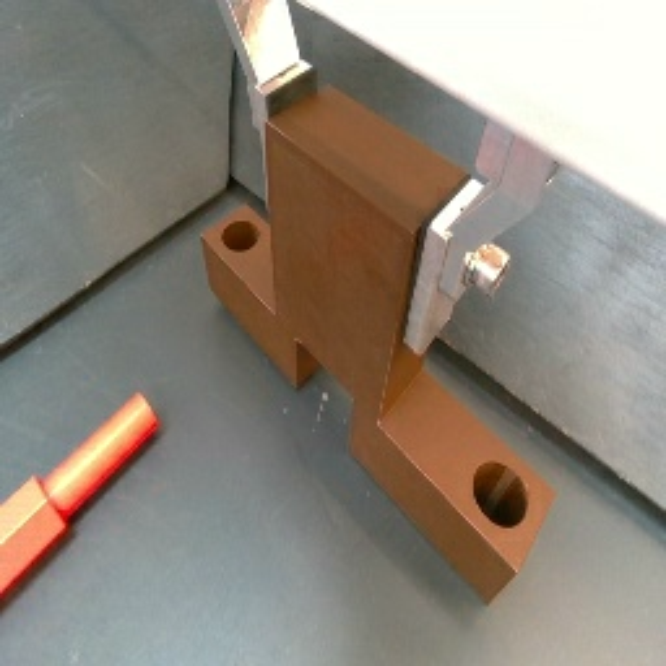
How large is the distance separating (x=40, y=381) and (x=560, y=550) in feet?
0.833

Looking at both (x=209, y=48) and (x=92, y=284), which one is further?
(x=209, y=48)

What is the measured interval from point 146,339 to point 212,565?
0.345ft

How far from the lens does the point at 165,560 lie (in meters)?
0.164

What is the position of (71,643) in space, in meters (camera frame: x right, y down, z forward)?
(-0.093, 0.085, 0.149)

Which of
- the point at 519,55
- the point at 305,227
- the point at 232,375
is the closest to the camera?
the point at 519,55

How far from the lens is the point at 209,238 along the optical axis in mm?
224

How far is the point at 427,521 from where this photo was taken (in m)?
0.165

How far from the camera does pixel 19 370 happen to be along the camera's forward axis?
21.2cm

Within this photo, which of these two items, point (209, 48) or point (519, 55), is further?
point (209, 48)

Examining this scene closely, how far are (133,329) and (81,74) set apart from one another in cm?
11.9

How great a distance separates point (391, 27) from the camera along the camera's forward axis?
0.080 m

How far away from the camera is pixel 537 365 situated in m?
0.192

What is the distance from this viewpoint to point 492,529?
150 millimetres

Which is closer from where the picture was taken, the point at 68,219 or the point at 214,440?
the point at 214,440

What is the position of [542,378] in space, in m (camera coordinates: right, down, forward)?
(0.102, 0.015, 0.190)

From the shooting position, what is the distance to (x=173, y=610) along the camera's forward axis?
0.155m

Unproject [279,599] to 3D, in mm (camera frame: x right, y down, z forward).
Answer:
(-18, 77, 157)

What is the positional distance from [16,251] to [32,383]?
56 mm

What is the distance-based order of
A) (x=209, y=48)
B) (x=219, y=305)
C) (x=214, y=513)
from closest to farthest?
1. (x=214, y=513)
2. (x=219, y=305)
3. (x=209, y=48)

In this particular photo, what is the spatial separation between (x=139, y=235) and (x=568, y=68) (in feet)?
0.809

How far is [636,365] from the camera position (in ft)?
0.571

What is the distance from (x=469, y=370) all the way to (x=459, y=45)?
6.37 inches
